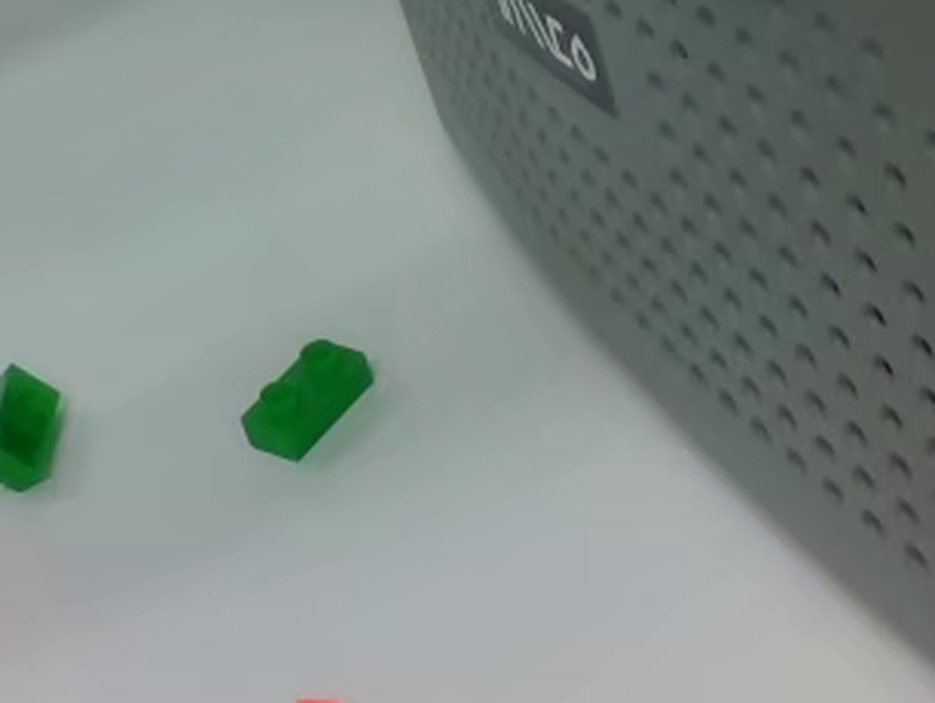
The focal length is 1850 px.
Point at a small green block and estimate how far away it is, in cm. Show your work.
Position in the image: (316, 389)
Edge pixels: (260, 448), (352, 350)
Apparent size = √((352 − 260)² + (448 − 350)²) = 134 px
Physical size ≈ 3.3 cm
Distance = focal length × physical size / apparent size = 1850 × 3.3 / 134 = 45.6 cm
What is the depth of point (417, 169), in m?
0.528
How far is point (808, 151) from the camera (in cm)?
27.3
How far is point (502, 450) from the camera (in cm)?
42.2
